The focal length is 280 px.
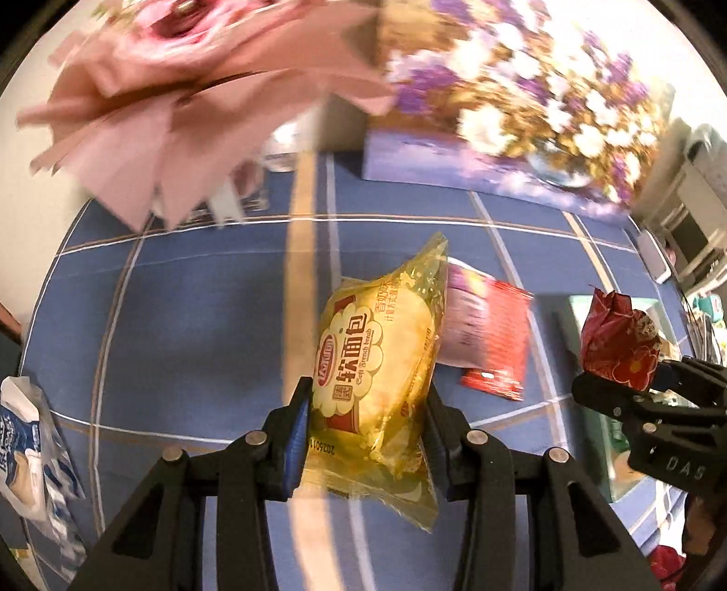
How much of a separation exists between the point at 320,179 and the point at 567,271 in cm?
35.0

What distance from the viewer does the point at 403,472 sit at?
0.085 meters

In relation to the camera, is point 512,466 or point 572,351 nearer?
point 512,466

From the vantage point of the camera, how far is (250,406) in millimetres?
189

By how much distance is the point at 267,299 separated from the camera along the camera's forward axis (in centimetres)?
23.9

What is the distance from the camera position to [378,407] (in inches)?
3.36

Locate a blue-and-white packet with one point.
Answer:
(32, 447)

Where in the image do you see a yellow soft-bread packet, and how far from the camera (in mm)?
[378, 364], 90 mm

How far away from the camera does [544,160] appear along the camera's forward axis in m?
0.326

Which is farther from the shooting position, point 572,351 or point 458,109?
point 458,109

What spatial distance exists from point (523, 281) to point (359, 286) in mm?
257

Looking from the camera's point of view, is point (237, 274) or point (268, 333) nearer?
point (268, 333)

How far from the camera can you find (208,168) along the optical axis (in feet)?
0.507

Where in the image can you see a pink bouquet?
(156, 87)

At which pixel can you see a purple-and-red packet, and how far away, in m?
[484,332], 0.209 m

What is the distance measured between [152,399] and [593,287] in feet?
1.734

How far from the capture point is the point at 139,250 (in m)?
0.253

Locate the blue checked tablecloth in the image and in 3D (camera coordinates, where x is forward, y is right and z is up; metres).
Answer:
(189, 318), at (0.219, -0.156, -0.019)

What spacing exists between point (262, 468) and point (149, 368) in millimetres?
202

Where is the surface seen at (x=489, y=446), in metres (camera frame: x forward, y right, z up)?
(0.067, 0.036, -0.043)

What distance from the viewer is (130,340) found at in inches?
7.80

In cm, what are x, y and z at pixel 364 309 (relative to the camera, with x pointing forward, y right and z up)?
(9.9, 0.0, -0.5)
